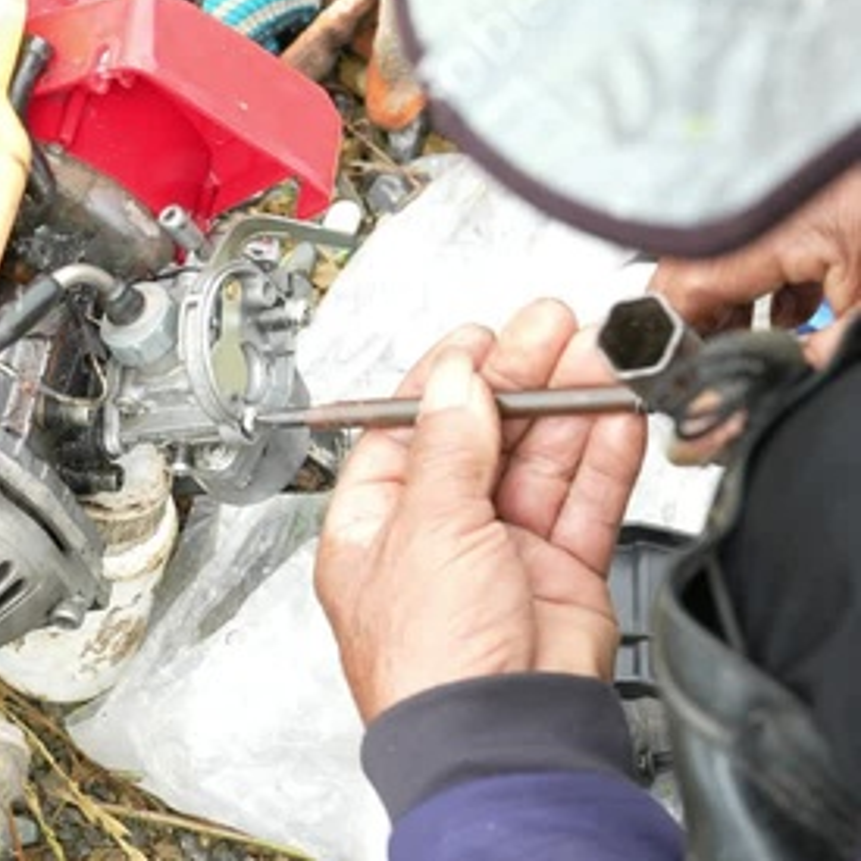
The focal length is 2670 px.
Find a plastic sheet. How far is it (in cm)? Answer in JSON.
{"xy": [252, 565], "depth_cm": 121.0}
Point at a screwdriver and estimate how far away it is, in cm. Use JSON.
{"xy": [505, 408], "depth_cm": 91.2}
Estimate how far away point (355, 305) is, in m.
1.236
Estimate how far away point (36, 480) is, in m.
0.967
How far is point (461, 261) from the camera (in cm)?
122.4
